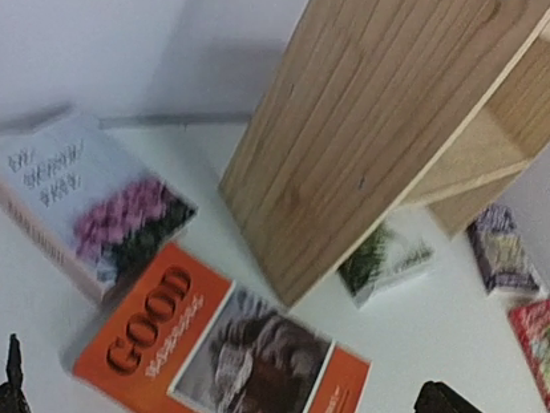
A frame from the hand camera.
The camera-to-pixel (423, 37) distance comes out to 13.0 inches.
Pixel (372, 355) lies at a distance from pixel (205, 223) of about 11.0 inches.
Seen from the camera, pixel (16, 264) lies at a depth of 17.1 inches.
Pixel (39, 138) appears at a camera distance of 19.5 inches.
